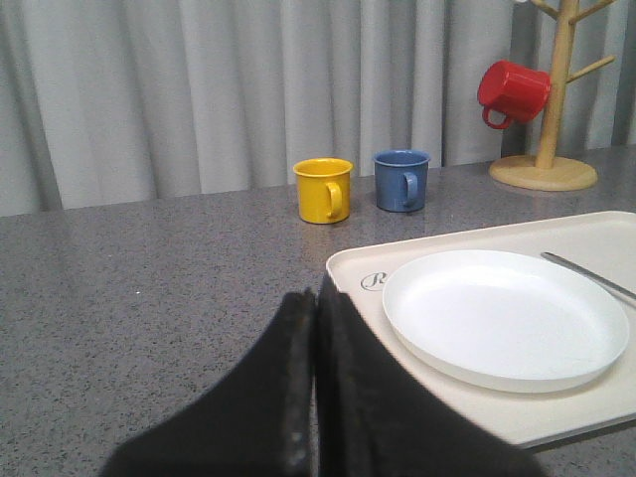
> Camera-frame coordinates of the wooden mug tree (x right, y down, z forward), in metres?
(0.348, -0.070, 0.758)
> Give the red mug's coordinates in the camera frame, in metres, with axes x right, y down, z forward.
(0.270, -0.176, 0.681)
